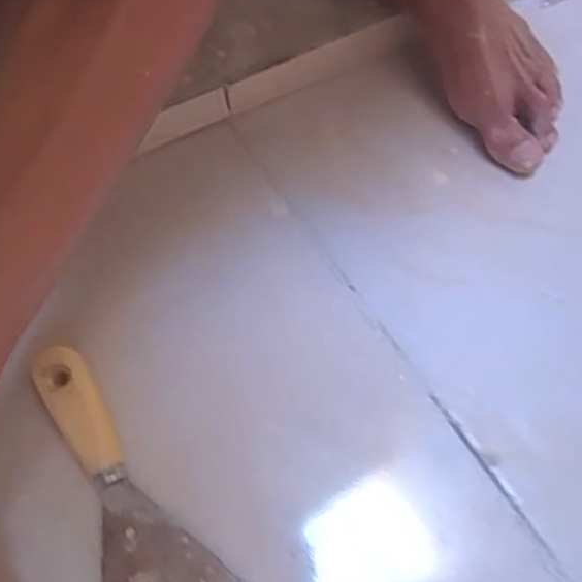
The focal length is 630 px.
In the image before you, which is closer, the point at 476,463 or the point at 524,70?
the point at 476,463

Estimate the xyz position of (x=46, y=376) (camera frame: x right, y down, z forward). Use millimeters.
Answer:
(-136, 48, 362)

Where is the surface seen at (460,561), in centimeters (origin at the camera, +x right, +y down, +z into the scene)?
(9.3, 14.8, 33.3)

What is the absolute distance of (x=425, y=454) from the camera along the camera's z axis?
360 millimetres

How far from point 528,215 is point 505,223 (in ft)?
0.072

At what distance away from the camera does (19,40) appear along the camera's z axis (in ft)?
0.879

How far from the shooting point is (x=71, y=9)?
26.5 cm

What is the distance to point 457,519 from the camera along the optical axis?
34.3 centimetres

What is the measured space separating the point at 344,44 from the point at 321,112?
0.175 ft

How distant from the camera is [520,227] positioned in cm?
45.3

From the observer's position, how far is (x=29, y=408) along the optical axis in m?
0.365

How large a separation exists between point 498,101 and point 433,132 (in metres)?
0.050

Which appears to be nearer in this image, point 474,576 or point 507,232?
point 474,576

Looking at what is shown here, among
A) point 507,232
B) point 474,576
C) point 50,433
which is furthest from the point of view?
point 507,232

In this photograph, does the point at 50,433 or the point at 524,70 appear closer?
the point at 50,433

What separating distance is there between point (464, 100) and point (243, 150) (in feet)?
0.548

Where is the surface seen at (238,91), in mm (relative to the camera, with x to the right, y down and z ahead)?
(-36, -145, 468)

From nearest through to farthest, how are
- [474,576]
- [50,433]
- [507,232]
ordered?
1. [474,576]
2. [50,433]
3. [507,232]

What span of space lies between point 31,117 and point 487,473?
29.5cm

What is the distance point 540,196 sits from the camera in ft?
1.533

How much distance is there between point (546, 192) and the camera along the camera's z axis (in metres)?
0.470

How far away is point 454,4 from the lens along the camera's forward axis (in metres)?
0.441

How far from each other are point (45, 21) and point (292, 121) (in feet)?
0.758
